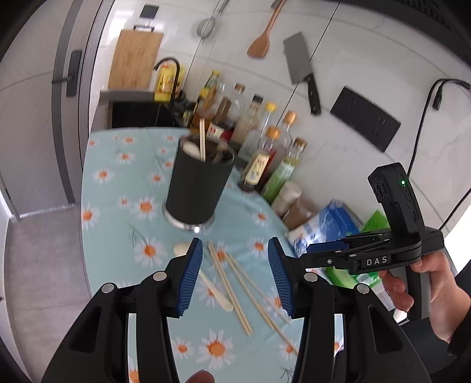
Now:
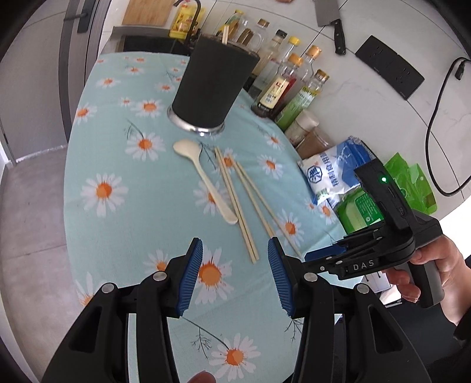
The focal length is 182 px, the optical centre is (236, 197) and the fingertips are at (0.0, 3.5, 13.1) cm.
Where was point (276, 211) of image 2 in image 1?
[265, 290]
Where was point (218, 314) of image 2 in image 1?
[226, 374]
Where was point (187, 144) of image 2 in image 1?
[185, 246]
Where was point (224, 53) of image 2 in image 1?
[203, 167]
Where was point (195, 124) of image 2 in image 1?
[189, 222]
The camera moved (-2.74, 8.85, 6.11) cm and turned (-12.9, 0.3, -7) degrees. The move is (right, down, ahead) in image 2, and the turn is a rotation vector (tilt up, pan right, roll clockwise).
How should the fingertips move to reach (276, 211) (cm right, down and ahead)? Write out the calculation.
In image 1: (265, 290)
Lens distortion: too large to triangulate
Depth ≈ 29.0 cm
Right of the camera = (x - centre x) * depth / focal length = (276 - 236) * 29.0 / 182 = 6.4 cm
Down from the camera = (y - centre y) * depth / focal length = (211 - 197) * 29.0 / 182 = 2.2 cm
From the fingertips = (right, down, depth) - fingertips = (6.4, 2.2, 29.0) - (0.0, 3.5, 13.1) = (6.4, -1.3, 15.9) cm
Between the fingers? no
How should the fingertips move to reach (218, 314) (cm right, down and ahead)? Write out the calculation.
In image 1: (226, 374)
Lens distortion: too large to triangulate
Depth ≈ 16.7 cm
Right of the camera ≈ -2.0 cm
Down from the camera ≈ 12.7 cm
From the fingertips = (right, down, depth) - fingertips = (-2.0, 12.7, 16.7) - (0.0, 3.5, 13.1) = (-2.0, 9.2, 3.6) cm
Between the fingers? no
